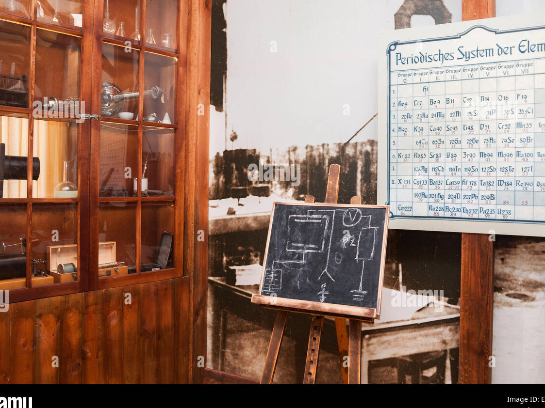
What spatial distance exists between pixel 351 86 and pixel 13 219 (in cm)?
193

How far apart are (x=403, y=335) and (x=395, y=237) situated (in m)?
0.53

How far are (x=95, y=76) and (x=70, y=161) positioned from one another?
492 millimetres

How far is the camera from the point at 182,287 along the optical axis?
2839 mm

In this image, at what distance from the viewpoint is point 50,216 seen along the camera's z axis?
7.53 feet

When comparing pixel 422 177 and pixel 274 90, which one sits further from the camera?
pixel 274 90

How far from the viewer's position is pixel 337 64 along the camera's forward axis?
2.56m

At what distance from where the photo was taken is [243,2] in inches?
114

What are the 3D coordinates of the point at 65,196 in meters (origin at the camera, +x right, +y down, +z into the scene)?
(-1.12, -0.04, 2.35)

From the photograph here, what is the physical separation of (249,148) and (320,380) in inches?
59.4

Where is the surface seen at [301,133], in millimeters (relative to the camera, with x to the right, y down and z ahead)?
(180, -436, 2679)

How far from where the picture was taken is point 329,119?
259 cm

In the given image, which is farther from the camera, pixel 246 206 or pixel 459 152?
pixel 246 206

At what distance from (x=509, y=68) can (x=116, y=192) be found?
216cm

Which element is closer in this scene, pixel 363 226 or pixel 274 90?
pixel 363 226

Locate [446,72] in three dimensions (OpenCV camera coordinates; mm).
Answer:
(848, -641, 2102)

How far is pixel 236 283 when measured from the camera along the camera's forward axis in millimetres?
2937

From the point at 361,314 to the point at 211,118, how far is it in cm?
175

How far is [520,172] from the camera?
6.42ft

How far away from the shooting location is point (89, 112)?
2391mm

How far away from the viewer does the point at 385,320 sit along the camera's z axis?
2.39 m
